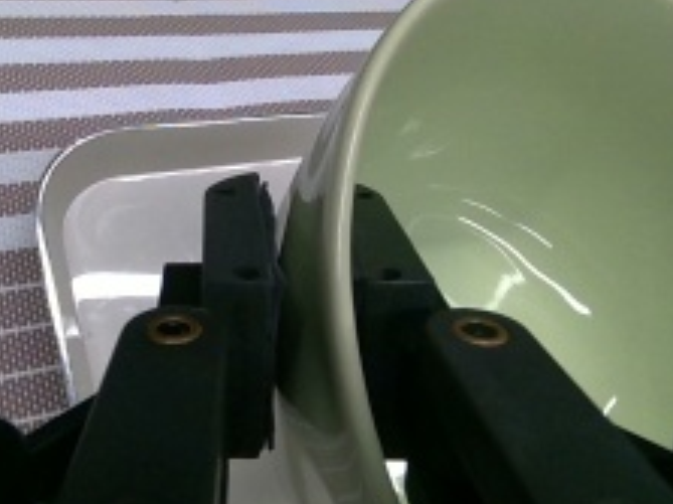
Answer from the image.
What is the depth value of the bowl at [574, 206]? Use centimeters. About 15.3 cm
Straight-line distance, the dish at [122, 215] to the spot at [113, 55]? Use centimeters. About 6.6 cm
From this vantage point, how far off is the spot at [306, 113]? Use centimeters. About 24.9 cm
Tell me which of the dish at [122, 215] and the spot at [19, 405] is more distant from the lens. The dish at [122, 215]
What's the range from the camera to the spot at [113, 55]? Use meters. About 0.224 m
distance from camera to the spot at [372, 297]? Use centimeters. About 7.9 cm
